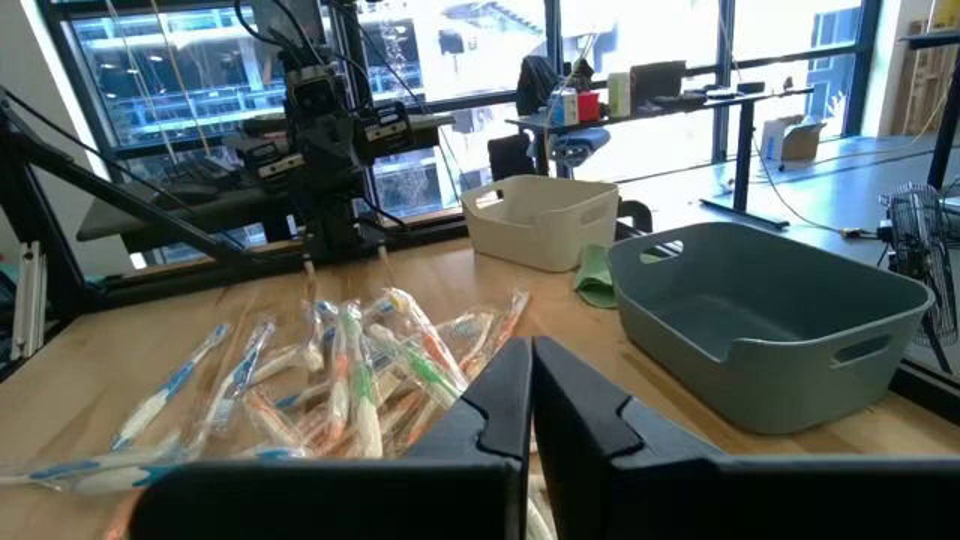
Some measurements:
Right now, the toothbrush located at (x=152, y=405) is 17.4 inches from the gripper tips.
